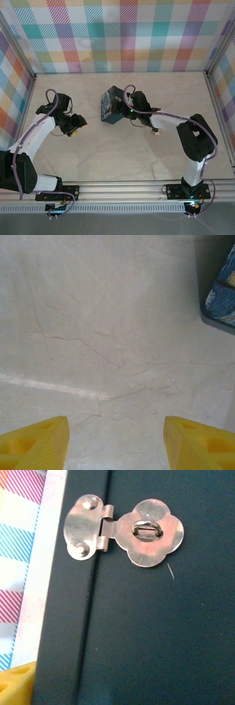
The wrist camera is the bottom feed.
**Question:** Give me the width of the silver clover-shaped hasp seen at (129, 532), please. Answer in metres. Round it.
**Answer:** 0.02 metres

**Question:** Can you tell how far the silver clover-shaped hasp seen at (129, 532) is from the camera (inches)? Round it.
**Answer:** 3 inches

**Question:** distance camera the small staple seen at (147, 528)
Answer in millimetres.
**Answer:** 77 millimetres

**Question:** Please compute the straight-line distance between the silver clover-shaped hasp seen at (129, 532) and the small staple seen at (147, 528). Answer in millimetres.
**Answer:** 7 millimetres

